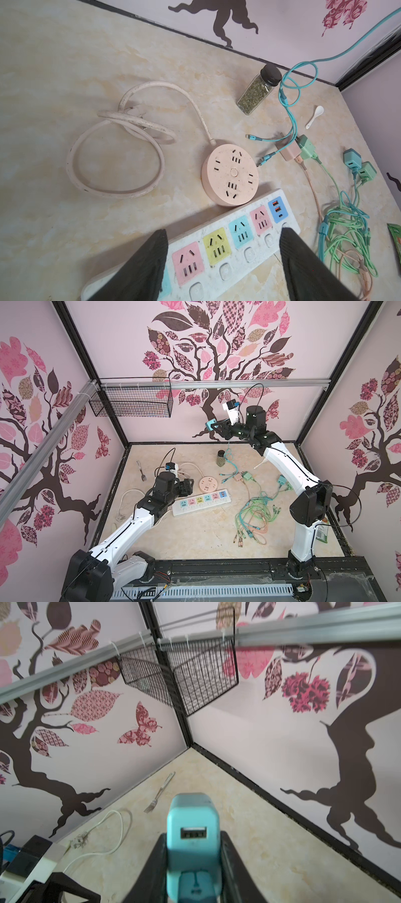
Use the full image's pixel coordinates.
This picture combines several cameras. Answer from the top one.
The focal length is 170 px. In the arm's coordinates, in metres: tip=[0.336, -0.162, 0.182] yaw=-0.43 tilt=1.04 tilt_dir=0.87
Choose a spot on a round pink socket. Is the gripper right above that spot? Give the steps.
Round pink socket: pixel (230, 174)
Spot straight below the gripper: (173, 243)
Gap right in the picture: about 0.082 m
Gap up in the picture: about 0.094 m
Picture right, in the arm's axes = (cos(yaw), sin(yaw)) = (cos(-0.43), sin(-0.43)) = (0.909, -0.417)
Picture up, in the arm's axes = (-sin(yaw), cos(yaw)) = (0.417, 0.909)
Move = gap right * picture right + gap up * picture up = 0.082 * (0.909, -0.417) + 0.094 * (0.417, 0.909) = (0.114, 0.051) m
Goal = tip + move = (0.336, -0.162) + (0.114, 0.051) = (0.450, -0.111) m
Length of the move = sqrt(0.114^2 + 0.051^2) = 0.125 m
Lined up (within 0.02 m)? 0.125 >= 0.02, so no
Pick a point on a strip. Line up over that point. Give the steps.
Strip: pixel (250, 253)
Spot straight below the gripper: (173, 243)
Gap right in the picture: about 0.111 m
Gap up in the picture: about -0.013 m
Picture right, in the arm's axes = (cos(yaw), sin(yaw)) = (cos(-0.43), sin(-0.43)) = (0.909, -0.417)
Picture up, in the arm's axes = (-sin(yaw), cos(yaw)) = (0.417, 0.909)
Move = gap right * picture right + gap up * picture up = 0.111 * (0.909, -0.417) + (-0.013) * (0.417, 0.909) = (0.095, -0.058) m
Goal = tip + move = (0.336, -0.162) + (0.095, -0.058) = (0.431, -0.220) m
Length of the move = sqrt(0.095^2 + (-0.058)^2) = 0.111 m
Lined up before moving (within 0.02 m)? 0.111 >= 0.02, so no
